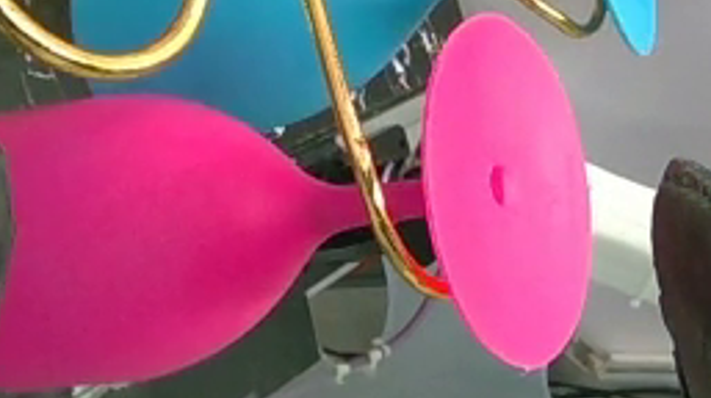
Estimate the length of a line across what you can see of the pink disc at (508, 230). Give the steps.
Actual size ≈ 7.3 cm
Edge pixels: (491, 14), (520, 366)
Size in the image = √((520 - 491)² + (366 - 14)²) = 353 px
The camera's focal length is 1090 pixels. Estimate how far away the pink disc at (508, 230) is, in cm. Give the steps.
Distance = focal length × actual size / size in the image = 1090 × 7.3 / 353 = 22.5 cm
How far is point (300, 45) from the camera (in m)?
0.341
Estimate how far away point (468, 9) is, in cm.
93.7
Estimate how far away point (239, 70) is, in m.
0.344
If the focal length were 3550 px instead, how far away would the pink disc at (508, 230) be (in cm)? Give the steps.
Distance = focal length × actual size / size in the image = 3550 × 7.3 / 353 = 73.4 cm
